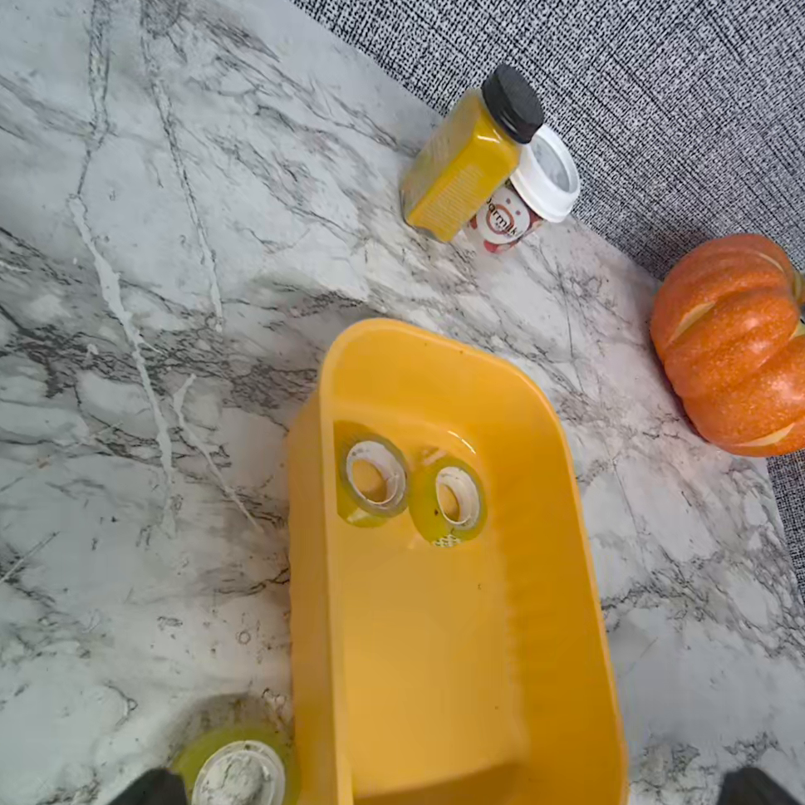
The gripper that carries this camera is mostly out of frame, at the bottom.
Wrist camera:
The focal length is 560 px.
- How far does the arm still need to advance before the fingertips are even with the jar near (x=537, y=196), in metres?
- 0.365 m.
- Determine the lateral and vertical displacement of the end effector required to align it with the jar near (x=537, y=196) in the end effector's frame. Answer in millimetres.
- Right 67 mm, up 76 mm.
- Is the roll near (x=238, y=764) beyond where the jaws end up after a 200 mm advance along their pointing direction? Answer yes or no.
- No.
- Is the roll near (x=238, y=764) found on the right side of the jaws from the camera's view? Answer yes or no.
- No.
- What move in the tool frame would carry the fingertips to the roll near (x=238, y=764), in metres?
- Left 0.081 m, down 0.107 m, forward 0.087 m.
